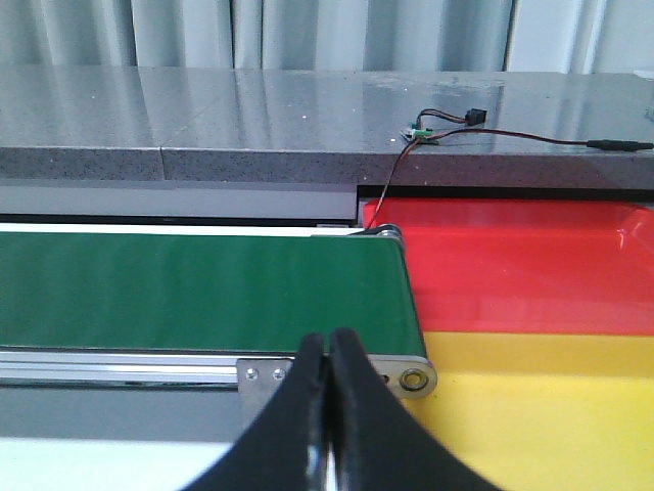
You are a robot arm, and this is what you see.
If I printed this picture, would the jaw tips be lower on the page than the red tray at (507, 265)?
Yes.

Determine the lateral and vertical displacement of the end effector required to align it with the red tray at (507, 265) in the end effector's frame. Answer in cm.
You'd move 18.9 cm right and 14.2 cm down.

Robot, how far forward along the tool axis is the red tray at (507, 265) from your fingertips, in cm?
Around 37.5 cm forward.

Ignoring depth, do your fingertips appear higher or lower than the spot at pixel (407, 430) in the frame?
The fingertips are higher in the frame.

